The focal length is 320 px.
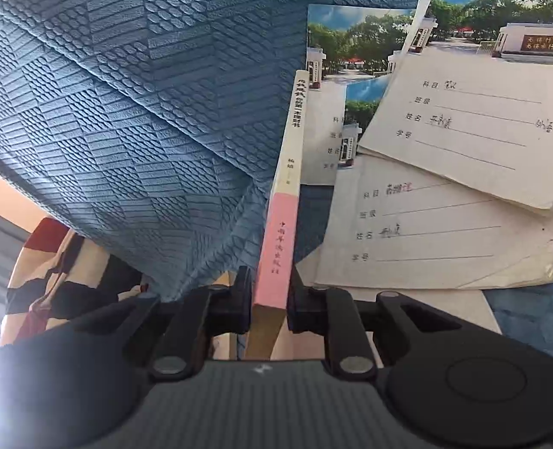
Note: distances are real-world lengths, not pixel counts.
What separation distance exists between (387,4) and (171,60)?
0.221 metres

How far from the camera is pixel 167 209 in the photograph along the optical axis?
44.9cm

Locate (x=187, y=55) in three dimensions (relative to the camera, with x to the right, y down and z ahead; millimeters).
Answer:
(-85, -161, 266)

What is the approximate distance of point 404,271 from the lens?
0.178 m

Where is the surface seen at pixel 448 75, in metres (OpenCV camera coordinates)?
(0.129, -0.108, 0.194)

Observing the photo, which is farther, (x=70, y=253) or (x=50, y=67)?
(x=70, y=253)

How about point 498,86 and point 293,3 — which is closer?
point 498,86

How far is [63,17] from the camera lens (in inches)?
8.55

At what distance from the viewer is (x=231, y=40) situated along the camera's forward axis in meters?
0.263

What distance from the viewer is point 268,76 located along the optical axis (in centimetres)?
29.2

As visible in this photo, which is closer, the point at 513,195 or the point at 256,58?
the point at 513,195

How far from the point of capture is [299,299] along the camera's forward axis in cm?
10.2

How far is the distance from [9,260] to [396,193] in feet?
11.169

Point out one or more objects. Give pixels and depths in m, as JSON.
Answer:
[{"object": "cream exercise books", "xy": [468, 134], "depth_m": 0.167}, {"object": "blue textured fabric", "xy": [121, 74], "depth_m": 0.269}]

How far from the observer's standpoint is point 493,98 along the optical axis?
0.512 feet

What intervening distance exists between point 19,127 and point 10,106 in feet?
0.127

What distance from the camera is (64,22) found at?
221 mm

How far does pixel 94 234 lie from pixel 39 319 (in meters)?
0.218
